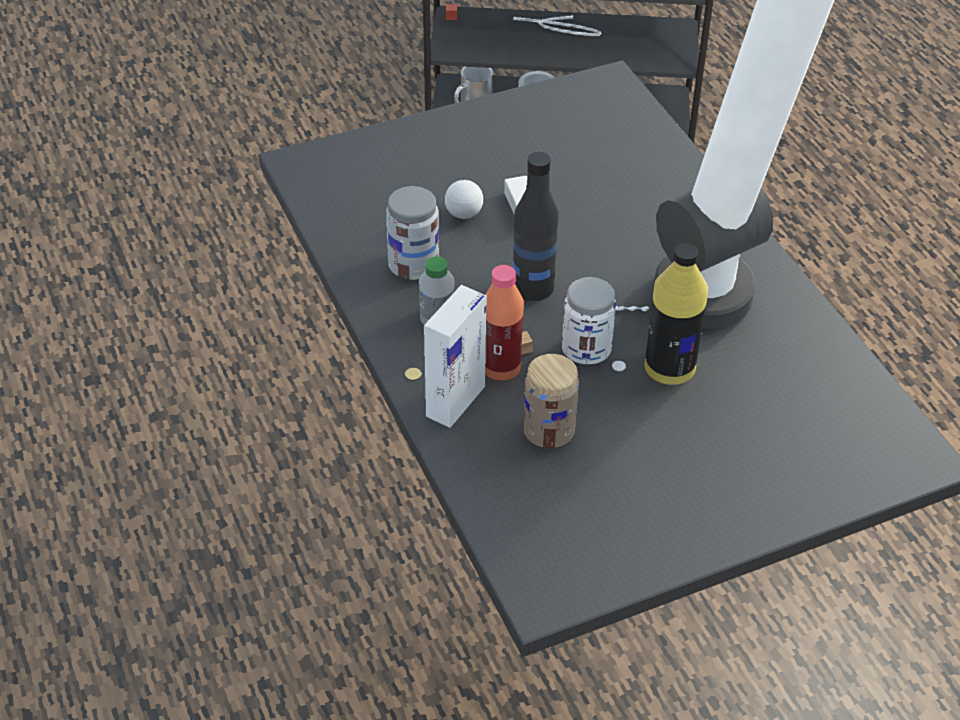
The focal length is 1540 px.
As far as I can tell, the jar at (550, 401) is 1.91 m from the camera.
The distance from the camera to the bottle at (676, 319) is 1.98 m.
Between the ball at (463, 199) and the box at (455, 355), the lens is nearest to the box.
Seen from the camera, the point at (732, 522) lies at a depth of 1.91 m.
The camera depth at the point at (755, 182) is 1.97 m.
The camera's distance to the point at (779, 178) comes out to 3.73 m.
The real-world distance between the jar at (550, 401) and the bottle at (676, 319) is approximately 0.20 m.
The straight-line distance between the box at (455, 355) and the ball at (463, 199) is 0.40 m.
